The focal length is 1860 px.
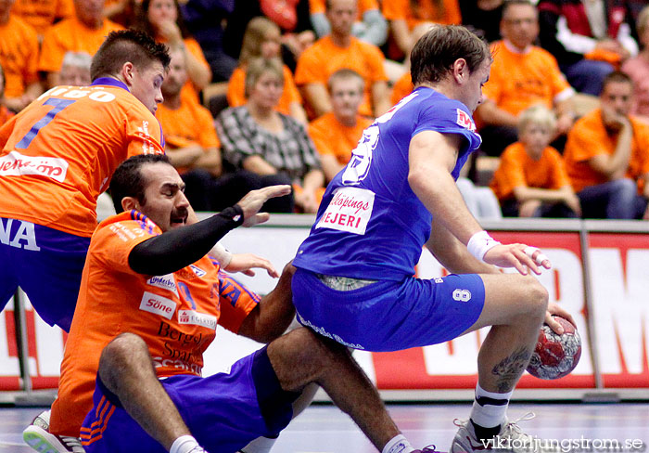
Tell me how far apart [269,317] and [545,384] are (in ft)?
22.6

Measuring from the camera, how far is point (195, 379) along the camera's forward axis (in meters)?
8.41

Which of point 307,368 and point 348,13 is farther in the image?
point 348,13

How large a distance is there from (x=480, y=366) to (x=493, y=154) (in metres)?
12.3

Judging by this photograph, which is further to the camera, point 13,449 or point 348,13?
point 348,13

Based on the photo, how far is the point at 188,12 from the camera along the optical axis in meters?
21.2

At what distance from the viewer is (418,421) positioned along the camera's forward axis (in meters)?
13.1

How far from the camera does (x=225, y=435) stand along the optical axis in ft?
27.3

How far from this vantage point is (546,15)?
2512 centimetres

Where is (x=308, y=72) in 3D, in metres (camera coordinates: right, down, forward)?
(-0.18, -1.73, 20.91)

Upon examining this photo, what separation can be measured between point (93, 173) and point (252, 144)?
7.86 m

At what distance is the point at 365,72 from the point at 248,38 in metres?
2.06

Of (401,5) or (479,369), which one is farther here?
(401,5)

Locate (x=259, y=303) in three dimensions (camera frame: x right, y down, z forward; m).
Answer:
(-0.34, 0.40, 9.70)

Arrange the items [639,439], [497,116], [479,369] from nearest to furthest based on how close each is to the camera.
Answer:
[479,369] < [639,439] < [497,116]

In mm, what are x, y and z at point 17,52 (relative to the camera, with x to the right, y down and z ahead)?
(-3005, -1700, 18172)

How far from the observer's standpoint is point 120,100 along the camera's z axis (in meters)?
10.0

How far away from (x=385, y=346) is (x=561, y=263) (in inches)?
333

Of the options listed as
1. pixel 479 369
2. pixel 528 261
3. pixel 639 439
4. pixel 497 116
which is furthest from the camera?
pixel 497 116

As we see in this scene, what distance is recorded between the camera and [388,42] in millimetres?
23781

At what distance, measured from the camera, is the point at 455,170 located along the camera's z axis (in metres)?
8.59

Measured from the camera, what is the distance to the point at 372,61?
70.8 feet

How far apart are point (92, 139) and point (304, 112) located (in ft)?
35.2
